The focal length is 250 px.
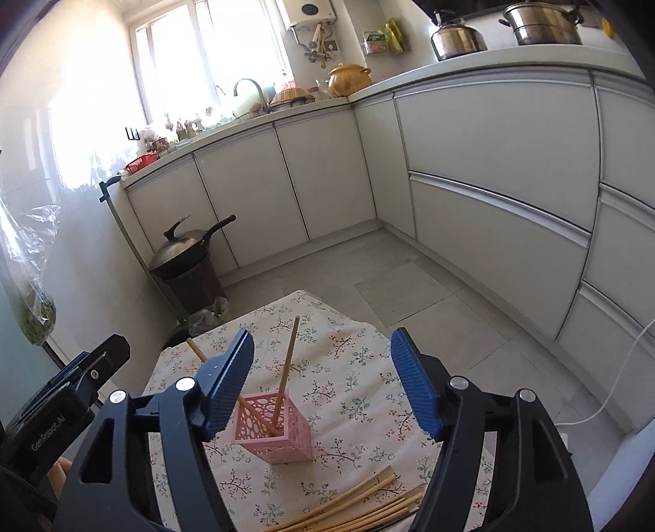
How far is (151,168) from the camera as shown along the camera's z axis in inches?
35.98

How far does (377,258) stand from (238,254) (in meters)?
0.71

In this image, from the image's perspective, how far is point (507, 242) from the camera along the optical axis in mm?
551

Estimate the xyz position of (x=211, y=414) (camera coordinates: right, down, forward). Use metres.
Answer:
(-0.037, 0.047, 0.067)

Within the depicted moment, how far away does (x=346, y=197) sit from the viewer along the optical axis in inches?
50.90

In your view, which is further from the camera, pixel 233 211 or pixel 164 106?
pixel 164 106

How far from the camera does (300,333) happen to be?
0.51 meters

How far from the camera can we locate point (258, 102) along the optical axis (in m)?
1.25

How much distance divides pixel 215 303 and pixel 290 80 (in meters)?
1.50

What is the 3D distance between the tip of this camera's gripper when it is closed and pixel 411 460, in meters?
0.28

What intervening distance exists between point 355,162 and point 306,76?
83.9cm

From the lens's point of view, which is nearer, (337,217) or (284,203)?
(284,203)

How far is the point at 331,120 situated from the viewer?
108.0 cm

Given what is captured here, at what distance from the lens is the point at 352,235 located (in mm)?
1419

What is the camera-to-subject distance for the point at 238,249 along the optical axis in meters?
1.25

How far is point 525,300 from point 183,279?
121.9 centimetres

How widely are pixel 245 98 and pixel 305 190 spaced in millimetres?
742

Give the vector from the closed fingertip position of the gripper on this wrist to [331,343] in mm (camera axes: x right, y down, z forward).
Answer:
(14, 105, 349)

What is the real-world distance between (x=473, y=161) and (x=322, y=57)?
1.47 meters

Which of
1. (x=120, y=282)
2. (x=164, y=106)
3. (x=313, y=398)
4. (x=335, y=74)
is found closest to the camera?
(x=313, y=398)

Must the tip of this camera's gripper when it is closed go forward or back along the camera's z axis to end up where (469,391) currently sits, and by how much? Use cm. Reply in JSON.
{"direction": "back", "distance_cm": 6.1}

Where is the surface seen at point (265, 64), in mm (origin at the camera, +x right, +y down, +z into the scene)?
(-402, -1424, 1281)

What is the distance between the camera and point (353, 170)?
1233mm

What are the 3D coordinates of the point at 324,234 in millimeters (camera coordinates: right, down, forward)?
(5, -197, 1365)

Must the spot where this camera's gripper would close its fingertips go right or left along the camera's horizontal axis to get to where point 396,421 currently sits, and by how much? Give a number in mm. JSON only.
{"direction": "right", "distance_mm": 106}

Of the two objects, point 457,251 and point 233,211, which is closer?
point 457,251

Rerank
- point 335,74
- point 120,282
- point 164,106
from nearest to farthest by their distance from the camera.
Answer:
point 120,282 < point 335,74 < point 164,106
